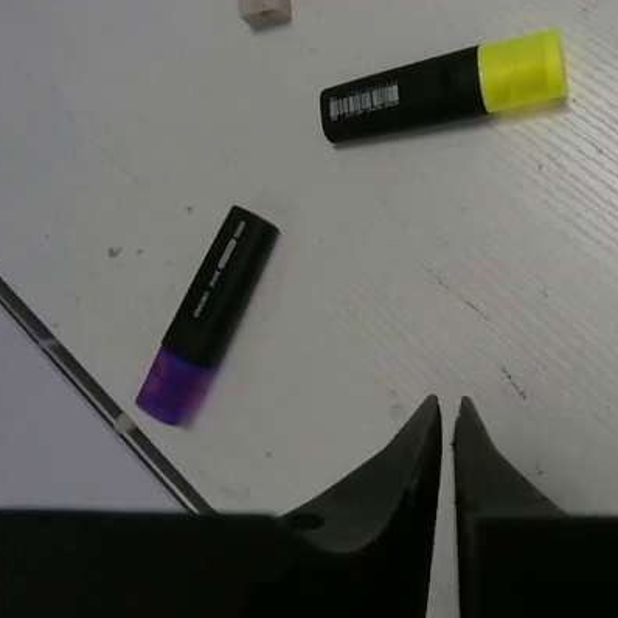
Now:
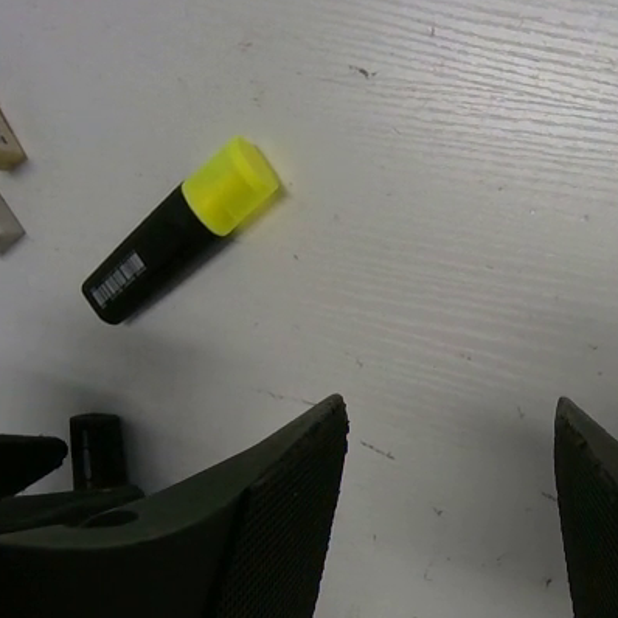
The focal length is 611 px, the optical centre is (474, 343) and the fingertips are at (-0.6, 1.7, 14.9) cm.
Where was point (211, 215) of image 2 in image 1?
[493, 87]
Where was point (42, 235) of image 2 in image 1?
[305, 30]
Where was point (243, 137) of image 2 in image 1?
[559, 34]
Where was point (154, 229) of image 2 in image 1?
[430, 72]
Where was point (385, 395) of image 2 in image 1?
[553, 335]
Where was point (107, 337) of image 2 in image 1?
[313, 150]
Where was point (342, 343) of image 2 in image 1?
[538, 267]
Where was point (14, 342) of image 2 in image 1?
[225, 116]
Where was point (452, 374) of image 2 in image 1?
out of view
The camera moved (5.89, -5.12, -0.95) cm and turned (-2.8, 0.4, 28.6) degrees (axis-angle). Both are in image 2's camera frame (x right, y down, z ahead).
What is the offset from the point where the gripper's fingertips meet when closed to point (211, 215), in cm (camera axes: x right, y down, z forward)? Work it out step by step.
Match in image 1: (493, 87)
Lens distortion: small
With the camera's turn undone = (493, 87) rotated by (2.8, -0.4, -28.6) degrees = (354, 76)
Disparity in x = 354 - 211 = 143 px
Pixels from centre = 354 - 474 = -120 px
Depth = (focal length · move right - pixels from centre · move ahead) / disparity = (611 · 5.89 - (-120) · (-0.95)) / 143 = (3598.79 - 114) / 143 = 3484.79 / 143 = 24.4 cm
Right of the camera = (x - centre x) · depth / focal length = (211 - 474) · 24.4 / 611 = -10.5 cm
Down from the camera = (y - centre y) · depth / focal length = (215 - 343) · 24.4 / 611 = -5.1 cm
Offset = (right, down, depth) - fingertips = (-10.5, -5.1, 24.4) - (-0.6, 1.7, 14.9) = (-9.9, -6.8, 9.5) cm
If I closed now, would that point be between the fingertips? no
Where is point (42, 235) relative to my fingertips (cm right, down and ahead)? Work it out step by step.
Match in image 1: (305, 30)
Lens distortion: small
With the camera's turn undone = (305, 30) rotated by (2.8, -0.4, -28.6) degrees = (157, 116)
Disparity in y = 116 - 235 = -119 px
Pixels from centre = 116 - 343 = -227 px
Depth = (focal length · move down - pixels from centre · move ahead) / disparity = (611 · (-5.12) - (-227) · (-0.95)) / (-119) = (-3128.32 - 215.65) / (-119) = -3343.97 / (-119) = 28.1 cm
Right of the camera ≈ -20.1 cm
Down from the camera ≈ -5.1 cm
Offset = (right, down, depth) - fingertips = (-20.1, -5.1, 28.1) - (-0.6, 1.7, 14.9) = (-19.5, -6.8, 13.2) cm
If I closed now, would that point be between the fingertips? no
